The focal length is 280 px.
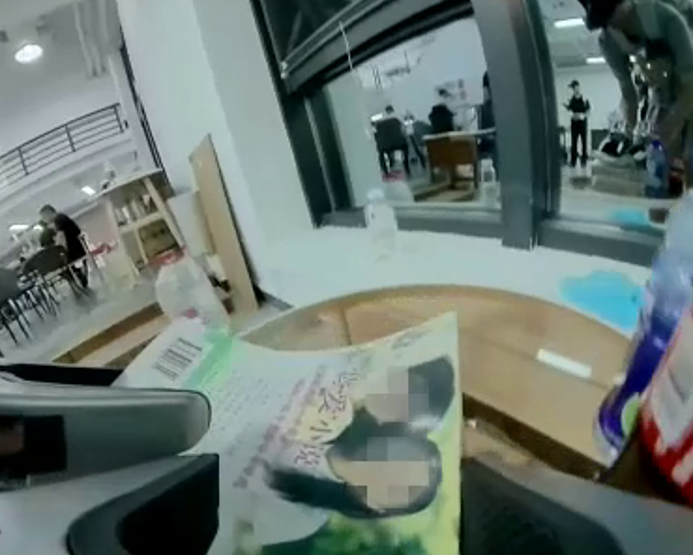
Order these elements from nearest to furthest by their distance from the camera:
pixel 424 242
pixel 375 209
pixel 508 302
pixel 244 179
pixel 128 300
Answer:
pixel 508 302 < pixel 375 209 < pixel 424 242 < pixel 244 179 < pixel 128 300

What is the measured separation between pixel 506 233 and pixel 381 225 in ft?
1.004

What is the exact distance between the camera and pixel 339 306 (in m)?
0.478

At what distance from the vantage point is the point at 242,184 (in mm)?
1158

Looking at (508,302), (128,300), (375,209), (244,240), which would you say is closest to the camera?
(508,302)

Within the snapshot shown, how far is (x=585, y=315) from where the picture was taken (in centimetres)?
28.6

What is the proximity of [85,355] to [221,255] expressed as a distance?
3.792ft

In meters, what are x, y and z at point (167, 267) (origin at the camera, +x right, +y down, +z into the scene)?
(-0.830, -0.070, 1.182)

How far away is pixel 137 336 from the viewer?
1437 millimetres

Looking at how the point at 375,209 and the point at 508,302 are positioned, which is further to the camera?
the point at 375,209

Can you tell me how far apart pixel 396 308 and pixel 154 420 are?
0.416 metres

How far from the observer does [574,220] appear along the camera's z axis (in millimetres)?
612

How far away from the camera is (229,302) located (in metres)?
1.677

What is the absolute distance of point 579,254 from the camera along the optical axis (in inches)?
21.67

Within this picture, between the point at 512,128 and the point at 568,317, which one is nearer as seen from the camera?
the point at 568,317

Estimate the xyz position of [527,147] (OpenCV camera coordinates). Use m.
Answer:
(0.373, -0.281, 0.524)

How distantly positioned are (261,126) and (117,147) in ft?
22.862

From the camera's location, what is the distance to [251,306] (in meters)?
1.652

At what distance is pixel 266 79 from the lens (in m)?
1.064

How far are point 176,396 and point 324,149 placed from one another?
1.335 meters

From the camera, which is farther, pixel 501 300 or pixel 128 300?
pixel 128 300

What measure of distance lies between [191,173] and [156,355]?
2.063 meters

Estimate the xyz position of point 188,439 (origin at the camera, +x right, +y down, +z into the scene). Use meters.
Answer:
(-0.061, 0.061, 0.088)
